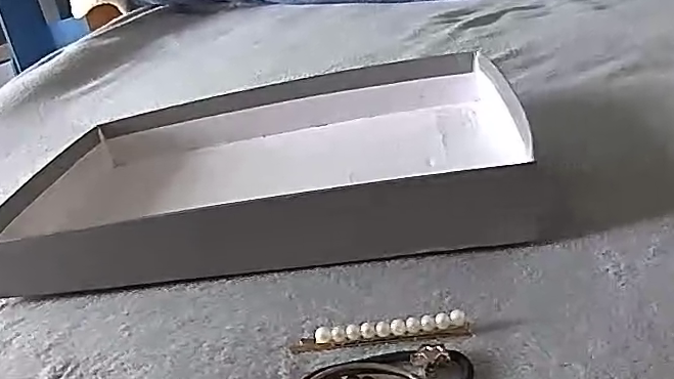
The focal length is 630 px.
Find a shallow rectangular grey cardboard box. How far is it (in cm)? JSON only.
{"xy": [485, 205], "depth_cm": 24.5}
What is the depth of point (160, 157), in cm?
46.8
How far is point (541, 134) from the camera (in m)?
0.347
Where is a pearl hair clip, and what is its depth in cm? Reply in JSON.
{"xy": [429, 325], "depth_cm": 22.3}
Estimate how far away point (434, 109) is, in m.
0.402
